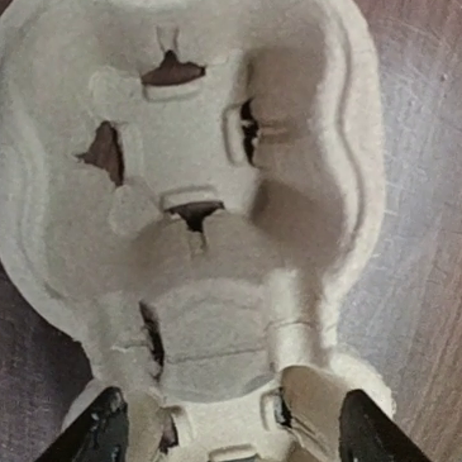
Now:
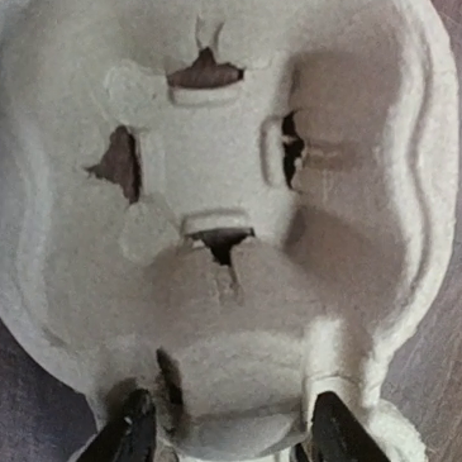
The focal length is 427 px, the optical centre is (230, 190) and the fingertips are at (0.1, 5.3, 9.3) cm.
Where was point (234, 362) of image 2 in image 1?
[203, 305]
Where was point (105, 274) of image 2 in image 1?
[96, 244]
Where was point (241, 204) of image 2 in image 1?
[210, 181]
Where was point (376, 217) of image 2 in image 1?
[317, 178]
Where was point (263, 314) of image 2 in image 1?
[227, 266]
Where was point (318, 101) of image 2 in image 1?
[267, 88]
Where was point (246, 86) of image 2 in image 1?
[207, 81]
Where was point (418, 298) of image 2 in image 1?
[358, 244]
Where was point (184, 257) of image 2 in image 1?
[163, 228]
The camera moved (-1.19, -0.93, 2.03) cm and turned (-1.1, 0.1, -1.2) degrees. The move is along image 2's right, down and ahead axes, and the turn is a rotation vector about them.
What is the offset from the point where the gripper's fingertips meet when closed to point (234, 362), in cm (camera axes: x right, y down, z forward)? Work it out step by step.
In image 1: (203, 305)
Lens distortion: too large to triangulate
Estimated depth ≈ 9.0 cm
Right of the camera ≈ 0.1 cm
Down from the camera ≈ 3.8 cm
Offset = (right, down, depth) - fingertips = (0.1, 3.8, 9.0) - (0.1, 5.3, 9.3) = (0.0, -1.5, -0.3) cm
Between the fingers? maybe
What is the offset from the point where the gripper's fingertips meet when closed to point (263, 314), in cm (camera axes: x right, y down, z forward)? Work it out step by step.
In image 1: (227, 266)
Lens distortion: small
Corrected for the turn = (227, 266) rotated by (1.1, -0.1, 1.2) degrees = (225, 257)
Parallax in y = 257 - 314 = -57 px
Pixels from centre = 257 - 190 = 67 px
Depth = (focal length * move down - pixels from centre * move ahead) / parallax = (427 * (-0.93) - 67 * 2.03) / (-57) = (-397.11 - 136.01) / (-57) = -533.12 / (-57) = 9.4 cm
Right of the camera = (x - centre x) * depth / focal length = (263 - 230) * 9.4 / 427 = 0.7 cm
Down from the camera = (y - centre y) * depth / focal length = (314 - 190) * 9.4 / 427 = 2.7 cm
Offset = (right, down, depth) - fingertips = (0.7, 2.7, 9.4) - (0.1, 5.3, 9.3) = (0.6, -2.6, 0.1) cm
Between the fingers? no
